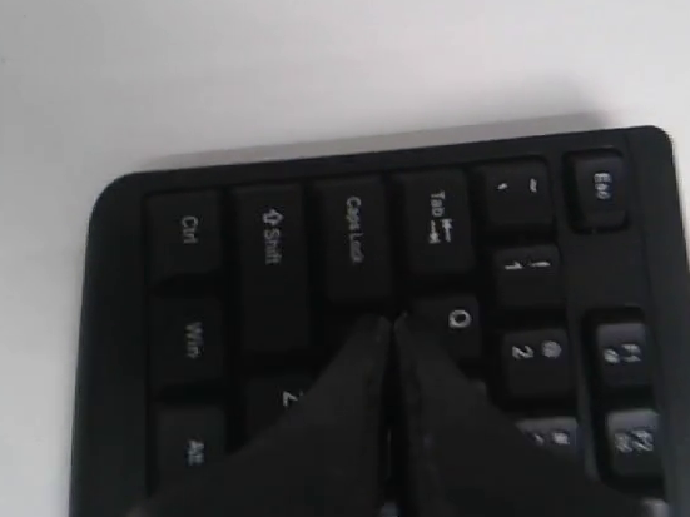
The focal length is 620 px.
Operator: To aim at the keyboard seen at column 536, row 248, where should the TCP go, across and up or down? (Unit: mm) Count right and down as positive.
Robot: [33, -19]
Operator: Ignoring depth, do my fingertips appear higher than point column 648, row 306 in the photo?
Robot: no
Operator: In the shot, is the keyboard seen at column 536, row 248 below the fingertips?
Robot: no
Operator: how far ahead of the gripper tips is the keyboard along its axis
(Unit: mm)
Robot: 28
